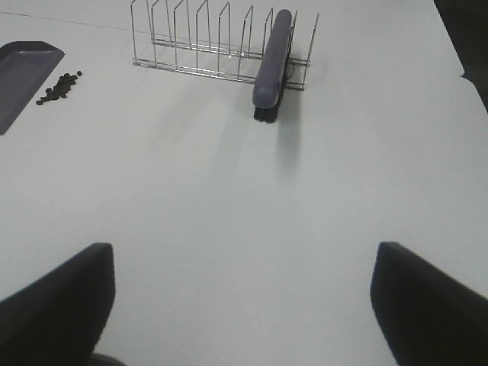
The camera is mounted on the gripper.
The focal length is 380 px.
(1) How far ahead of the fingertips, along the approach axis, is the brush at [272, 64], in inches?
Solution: Approximately 15.8 inches.
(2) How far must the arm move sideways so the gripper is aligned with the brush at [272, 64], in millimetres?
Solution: About 45 millimetres to the right.
